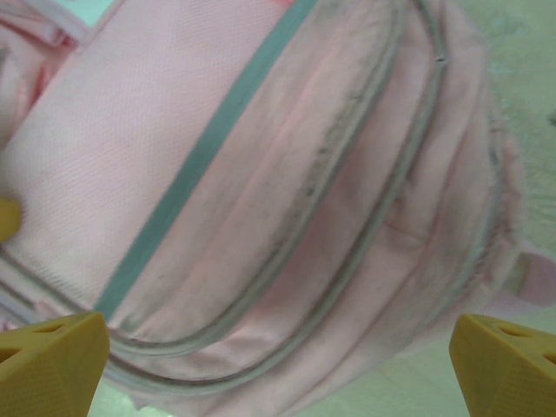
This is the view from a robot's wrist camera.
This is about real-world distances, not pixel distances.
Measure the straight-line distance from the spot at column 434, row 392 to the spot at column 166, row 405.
It comes to 6.2 inches.

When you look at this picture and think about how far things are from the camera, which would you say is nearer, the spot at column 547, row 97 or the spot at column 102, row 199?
the spot at column 102, row 199

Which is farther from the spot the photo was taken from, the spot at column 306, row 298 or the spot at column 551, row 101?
That's the spot at column 551, row 101.

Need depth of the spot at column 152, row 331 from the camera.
The spot at column 152, row 331 sits about 6.1 inches away.

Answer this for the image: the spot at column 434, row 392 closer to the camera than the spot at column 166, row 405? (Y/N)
N

